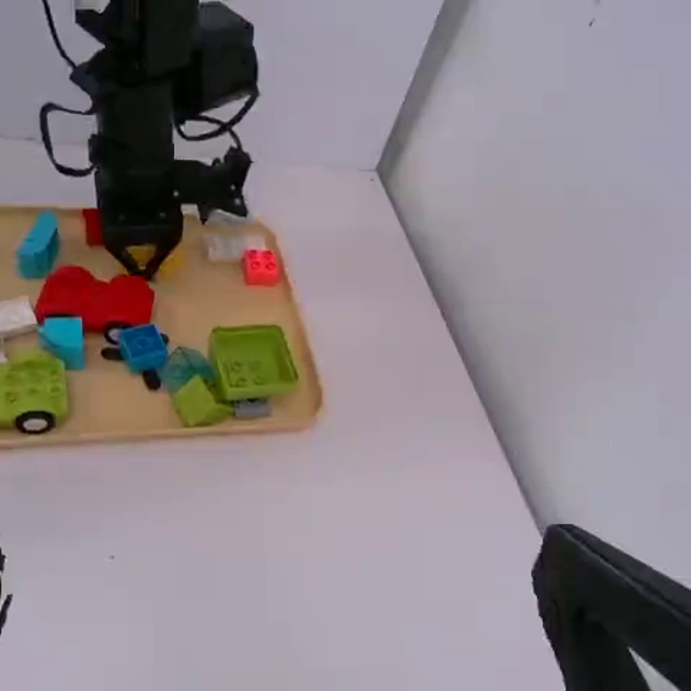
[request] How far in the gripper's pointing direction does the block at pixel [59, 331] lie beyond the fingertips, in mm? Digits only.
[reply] 341
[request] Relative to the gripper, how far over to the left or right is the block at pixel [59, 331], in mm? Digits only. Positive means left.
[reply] +169
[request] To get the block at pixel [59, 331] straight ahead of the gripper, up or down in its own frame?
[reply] down
